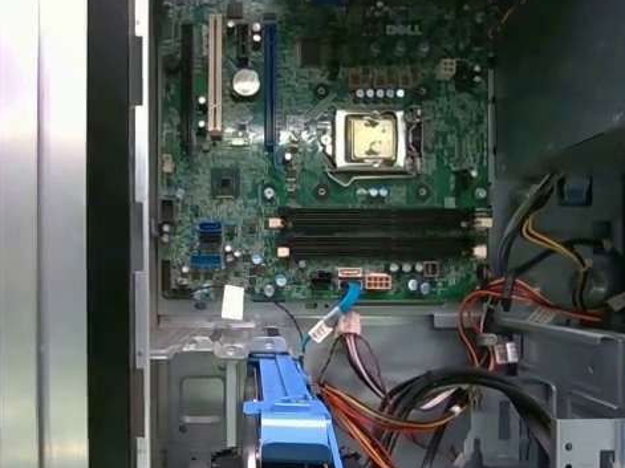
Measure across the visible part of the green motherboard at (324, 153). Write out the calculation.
Real size ≈ 21.8 cm
Opposite edges: (324, 7), (324, 298)
Size in pixels = 298 − 7 = 291 px
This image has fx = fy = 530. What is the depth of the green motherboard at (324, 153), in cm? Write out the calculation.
Depth = focal length × real size / size in pixels = 530 × 21.8 / 291 = 39.7 cm
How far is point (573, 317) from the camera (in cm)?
35.7
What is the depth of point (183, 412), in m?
0.407
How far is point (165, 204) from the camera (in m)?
0.387
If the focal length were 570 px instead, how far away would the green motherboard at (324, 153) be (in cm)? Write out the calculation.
Depth = focal length × real size / size in pixels = 570 × 21.8 / 291 = 42.7 cm
